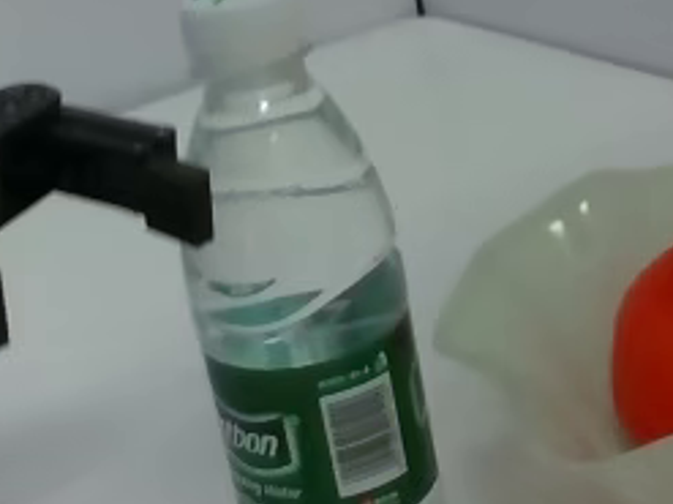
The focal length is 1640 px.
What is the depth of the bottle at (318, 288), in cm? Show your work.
True size ~ 5.9 cm
Edges: (192, 315), (405, 270)
Size in the image = sqrt((405 - 192)**2 + (315 - 270)**2) = 218 px
Depth = focal length * true size / size in the image = 1640 * 5.9 / 218 = 44.4 cm
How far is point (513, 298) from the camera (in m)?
0.53
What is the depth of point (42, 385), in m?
0.64
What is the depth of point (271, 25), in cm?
41.7
